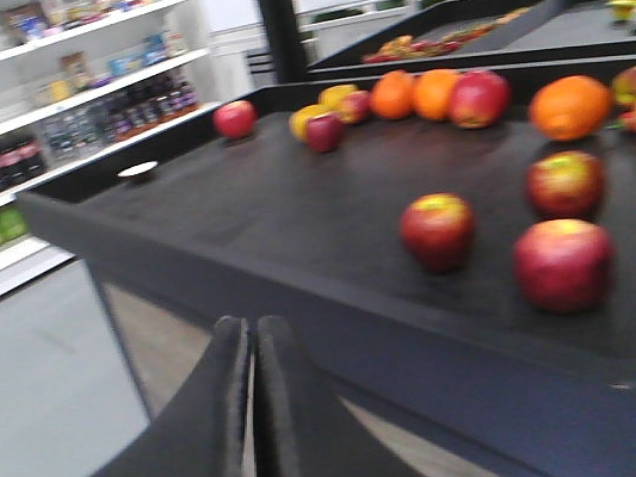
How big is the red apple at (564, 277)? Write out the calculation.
Physical span ≈ 7.9 cm
Opposite edges: (564, 220), (564, 311)
Apparent span = 311 - 220 = 91 px
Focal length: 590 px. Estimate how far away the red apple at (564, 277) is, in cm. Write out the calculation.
Distance from the camera = focal length × physical span / apparent span = 590 × 7.9 / 91 = 51.2 cm
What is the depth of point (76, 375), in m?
1.976
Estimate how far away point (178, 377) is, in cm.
114.9
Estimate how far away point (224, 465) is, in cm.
6.8
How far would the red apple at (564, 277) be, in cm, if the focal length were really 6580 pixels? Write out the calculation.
Distance from the camera = focal length × physical span / apparent span = 6580 × 7.9 / 91 = 571.2 cm
